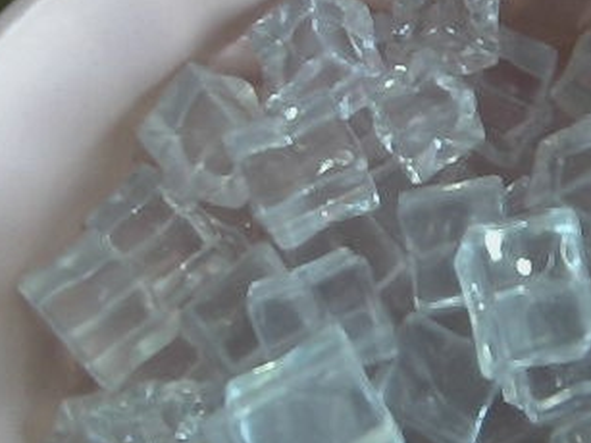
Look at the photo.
In this photo, does the point at <233, 89> lie less than 14 cm from the point the shot was taken from?
=> no
How far does the camera sit from the point at <405, 243> in cm?
=> 18.7 cm
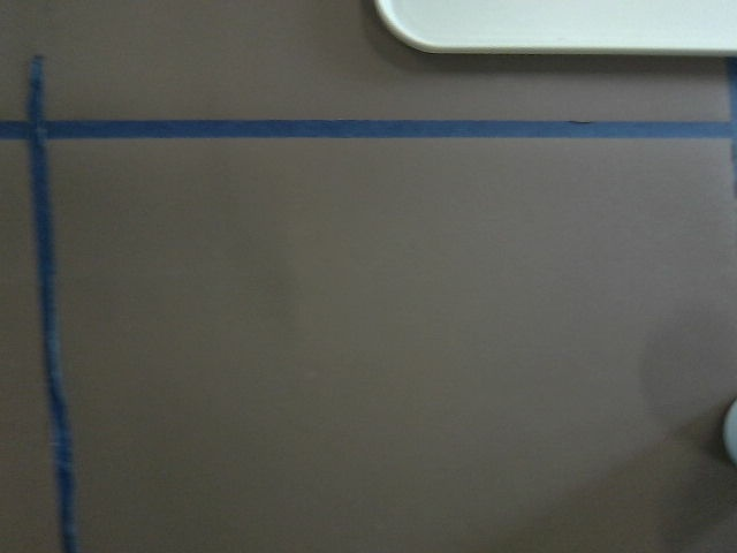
In this photo, does the point at <46, 535> lie less than 60 cm from the point the shot was taken from?
=> yes
How far does the camera sit from the point at <271, 145> in cm?
=> 30.4 cm
